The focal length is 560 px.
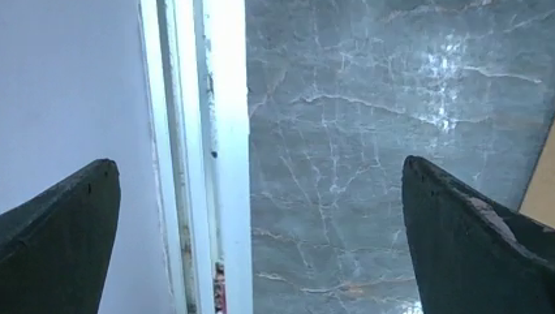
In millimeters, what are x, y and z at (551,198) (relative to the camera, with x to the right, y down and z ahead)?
(102, 15, 213)

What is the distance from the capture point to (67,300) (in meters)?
0.111

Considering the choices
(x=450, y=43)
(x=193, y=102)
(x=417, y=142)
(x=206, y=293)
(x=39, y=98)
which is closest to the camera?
(x=450, y=43)

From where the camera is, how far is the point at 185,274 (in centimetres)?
35.9

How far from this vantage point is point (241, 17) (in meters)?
0.225

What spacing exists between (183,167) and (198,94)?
56 mm

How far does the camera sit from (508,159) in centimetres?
21.2

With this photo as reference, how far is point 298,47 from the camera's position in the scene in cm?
22.0

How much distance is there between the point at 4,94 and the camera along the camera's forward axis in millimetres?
226

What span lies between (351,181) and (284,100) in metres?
0.045

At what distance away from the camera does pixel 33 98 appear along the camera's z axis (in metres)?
0.241

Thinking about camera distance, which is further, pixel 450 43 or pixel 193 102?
pixel 193 102

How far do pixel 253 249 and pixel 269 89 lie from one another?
3.59 inches

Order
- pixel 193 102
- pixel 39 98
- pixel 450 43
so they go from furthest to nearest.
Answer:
pixel 193 102 → pixel 39 98 → pixel 450 43

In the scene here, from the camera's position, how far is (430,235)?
0.126 meters

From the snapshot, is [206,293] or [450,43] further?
[206,293]

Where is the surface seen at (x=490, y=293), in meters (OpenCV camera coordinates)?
(0.034, 0.022, 0.094)

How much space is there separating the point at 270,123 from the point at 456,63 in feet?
0.270

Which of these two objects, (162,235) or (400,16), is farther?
(162,235)

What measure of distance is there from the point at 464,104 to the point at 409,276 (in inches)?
3.48

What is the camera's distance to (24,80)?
23.4 cm

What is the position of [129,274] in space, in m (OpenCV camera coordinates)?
(-0.091, 0.071, 0.351)

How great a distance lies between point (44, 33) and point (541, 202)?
0.213 metres
